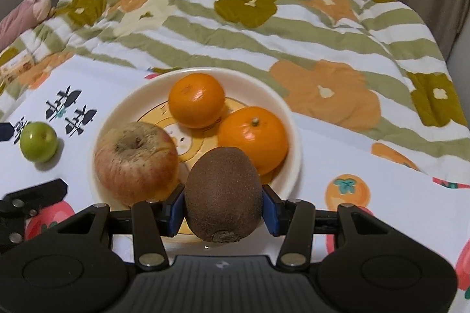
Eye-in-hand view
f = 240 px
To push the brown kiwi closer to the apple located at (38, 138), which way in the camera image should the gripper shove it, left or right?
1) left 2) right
1) left
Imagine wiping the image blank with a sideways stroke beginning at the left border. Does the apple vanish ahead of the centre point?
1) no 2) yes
2) yes
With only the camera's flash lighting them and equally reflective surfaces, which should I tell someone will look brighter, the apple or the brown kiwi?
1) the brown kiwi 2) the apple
1) the brown kiwi
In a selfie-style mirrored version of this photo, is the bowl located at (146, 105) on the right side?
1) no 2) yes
2) yes
